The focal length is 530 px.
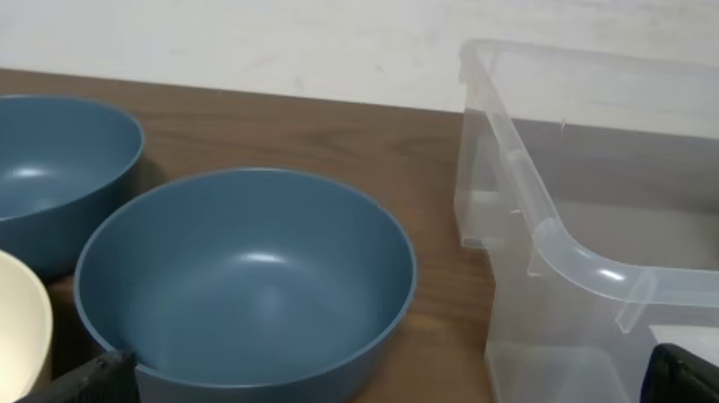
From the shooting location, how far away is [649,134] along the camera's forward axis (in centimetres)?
42.3

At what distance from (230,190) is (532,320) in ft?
0.671

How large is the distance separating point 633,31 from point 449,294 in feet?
1.282

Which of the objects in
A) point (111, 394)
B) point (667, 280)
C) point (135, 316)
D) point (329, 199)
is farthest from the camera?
point (329, 199)

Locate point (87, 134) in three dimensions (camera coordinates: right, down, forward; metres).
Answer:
(-0.206, -0.051, 0.407)

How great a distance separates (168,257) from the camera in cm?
32.5

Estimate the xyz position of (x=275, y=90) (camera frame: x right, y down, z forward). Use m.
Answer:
(-0.095, -0.127, 0.605)

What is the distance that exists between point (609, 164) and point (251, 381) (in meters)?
0.334

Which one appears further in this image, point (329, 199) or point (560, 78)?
point (560, 78)

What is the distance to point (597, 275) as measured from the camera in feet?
0.587

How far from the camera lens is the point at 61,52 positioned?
1.940 feet

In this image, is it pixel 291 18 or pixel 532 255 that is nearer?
pixel 532 255

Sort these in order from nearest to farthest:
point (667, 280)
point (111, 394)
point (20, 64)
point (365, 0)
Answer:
point (111, 394), point (667, 280), point (365, 0), point (20, 64)

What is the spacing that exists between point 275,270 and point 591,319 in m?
0.215

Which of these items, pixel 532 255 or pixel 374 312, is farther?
pixel 374 312

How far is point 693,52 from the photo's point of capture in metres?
0.558

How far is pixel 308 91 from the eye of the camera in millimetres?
604

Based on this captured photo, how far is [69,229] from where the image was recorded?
1.001 feet

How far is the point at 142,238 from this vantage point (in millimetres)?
307

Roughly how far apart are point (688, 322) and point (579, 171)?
27.9cm

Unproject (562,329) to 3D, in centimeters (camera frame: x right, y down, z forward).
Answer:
(8.0, 5.0, 20.6)

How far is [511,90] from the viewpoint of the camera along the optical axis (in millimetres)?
405

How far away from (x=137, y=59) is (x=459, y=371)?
19.34 inches
